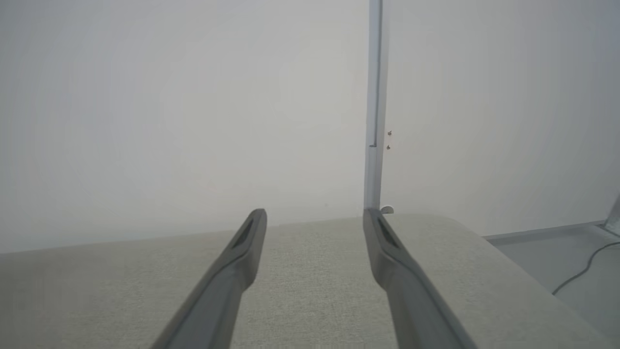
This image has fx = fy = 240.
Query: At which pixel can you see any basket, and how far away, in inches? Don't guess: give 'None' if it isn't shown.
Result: None
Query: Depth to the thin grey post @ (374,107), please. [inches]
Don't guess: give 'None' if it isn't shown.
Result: 22.9 inches
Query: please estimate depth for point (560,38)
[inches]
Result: 23.4 inches
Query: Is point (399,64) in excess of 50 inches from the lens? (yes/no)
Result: No
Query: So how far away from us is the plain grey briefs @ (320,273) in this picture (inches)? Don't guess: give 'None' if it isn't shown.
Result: None
